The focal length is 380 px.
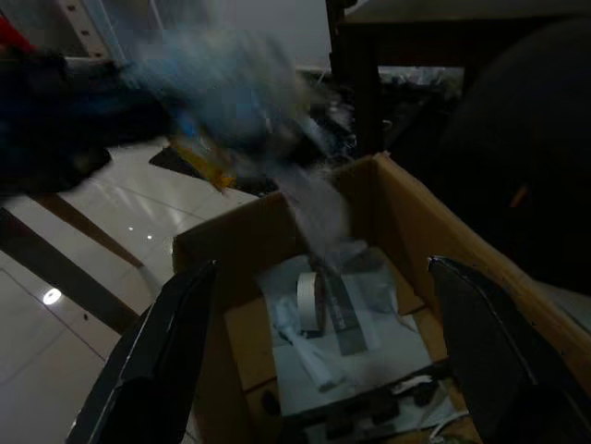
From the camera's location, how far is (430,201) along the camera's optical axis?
42.0 cm

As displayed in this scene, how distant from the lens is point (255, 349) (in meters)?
0.54

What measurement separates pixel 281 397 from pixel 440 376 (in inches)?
7.54

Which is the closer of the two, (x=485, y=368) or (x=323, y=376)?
(x=485, y=368)

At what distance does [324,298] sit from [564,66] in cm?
38.5

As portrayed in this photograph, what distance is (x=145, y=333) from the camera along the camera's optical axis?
0.243 feet

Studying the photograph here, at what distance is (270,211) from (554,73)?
0.36m

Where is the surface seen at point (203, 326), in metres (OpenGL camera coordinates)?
(-0.022, -0.027, -0.095)

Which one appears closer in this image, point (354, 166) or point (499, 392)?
point (499, 392)

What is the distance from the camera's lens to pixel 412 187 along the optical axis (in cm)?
44.6

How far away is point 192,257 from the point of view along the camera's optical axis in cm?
50.3

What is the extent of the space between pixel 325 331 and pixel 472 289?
450mm

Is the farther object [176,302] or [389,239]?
[389,239]

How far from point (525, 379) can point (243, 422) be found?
42.9cm

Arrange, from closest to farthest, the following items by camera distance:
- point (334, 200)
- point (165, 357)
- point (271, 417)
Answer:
point (165, 357) < point (334, 200) < point (271, 417)

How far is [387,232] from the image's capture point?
21.66 inches

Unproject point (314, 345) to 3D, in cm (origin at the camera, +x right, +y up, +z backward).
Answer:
(2.9, -16.6, -49.9)

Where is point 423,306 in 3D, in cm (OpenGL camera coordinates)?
(18.0, -12.0, -52.1)

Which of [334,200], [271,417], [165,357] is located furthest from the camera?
[271,417]

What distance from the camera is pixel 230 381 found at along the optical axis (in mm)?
456

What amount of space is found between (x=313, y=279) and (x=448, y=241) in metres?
0.18

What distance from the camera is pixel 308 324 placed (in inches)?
19.41

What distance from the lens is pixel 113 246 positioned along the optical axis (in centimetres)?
121.3
